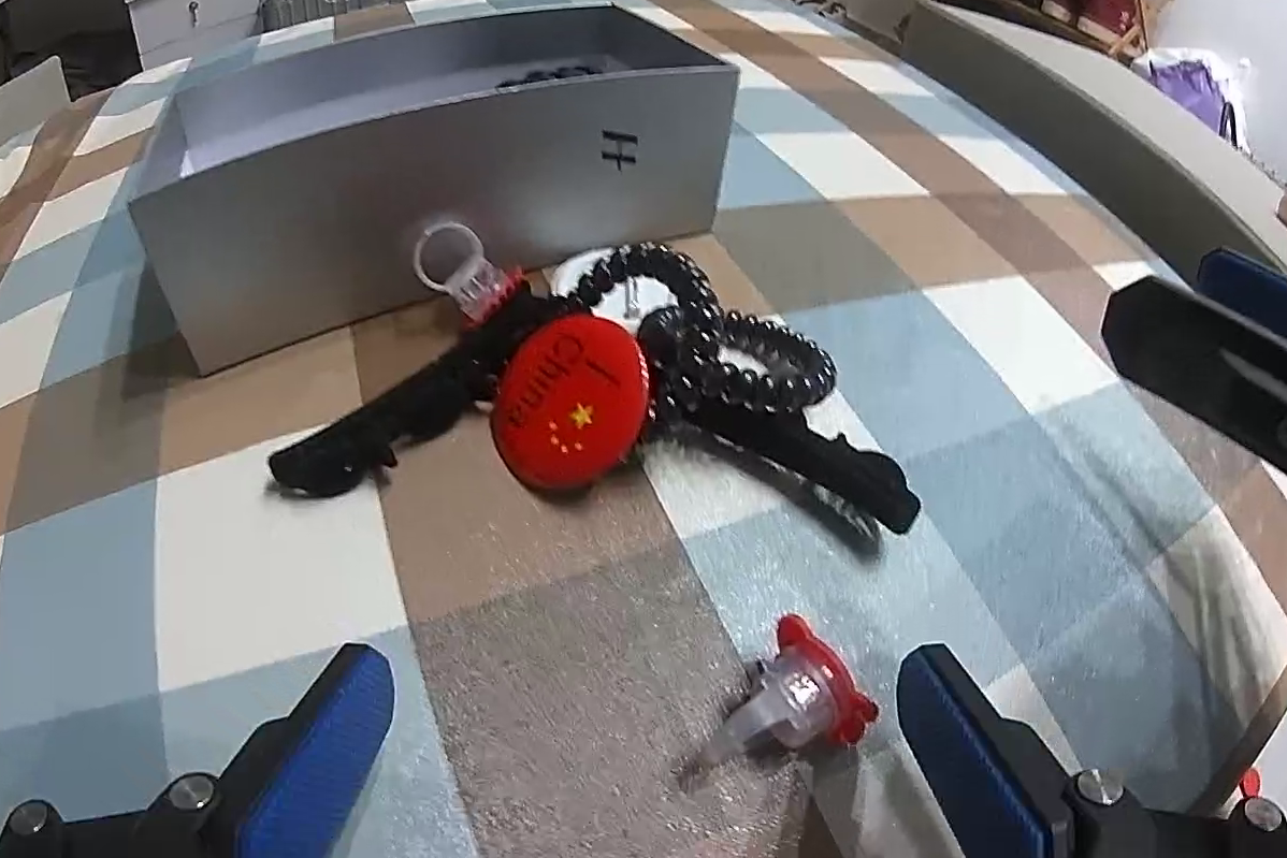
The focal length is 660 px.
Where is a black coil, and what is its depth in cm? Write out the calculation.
Location: (682, 339)
Endpoints: (656, 409), (723, 310)
Apparent size = √((723 - 656)² + (409 - 310)²) = 120 px
Actual size ≈ 2.8 cm
Distance = focal length × actual size / apparent size = 660 × 2.8 / 120 = 15.4 cm
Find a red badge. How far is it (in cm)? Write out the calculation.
Location: (575, 393)
Endpoints: (543, 489), (600, 318)
Apparent size = √((600 - 543)² + (489 - 318)²) = 180 px
Actual size ≈ 4.2 cm
Distance = focal length × actual size / apparent size = 660 × 4.2 / 180 = 15.4 cm
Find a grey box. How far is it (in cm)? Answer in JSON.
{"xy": [294, 185], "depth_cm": 14.2}
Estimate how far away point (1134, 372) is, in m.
0.088
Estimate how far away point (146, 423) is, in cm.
15.6
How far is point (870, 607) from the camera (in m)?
0.144
